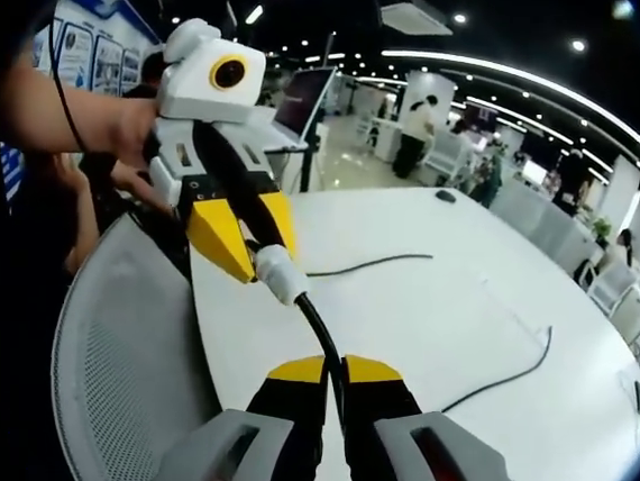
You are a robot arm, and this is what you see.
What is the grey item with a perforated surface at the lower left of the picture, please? A chair.
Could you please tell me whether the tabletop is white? Yes, it is white.
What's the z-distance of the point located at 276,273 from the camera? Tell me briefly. Estimated at 12.2 centimeters.
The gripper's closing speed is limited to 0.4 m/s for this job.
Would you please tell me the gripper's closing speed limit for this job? The gripper's closing speed is limited to 0.4 m/s.
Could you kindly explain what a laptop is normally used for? A laptop is normally used for computing tasks such as writing, browsing and running software.
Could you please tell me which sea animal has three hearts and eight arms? The octopus has three hearts and eight arms.
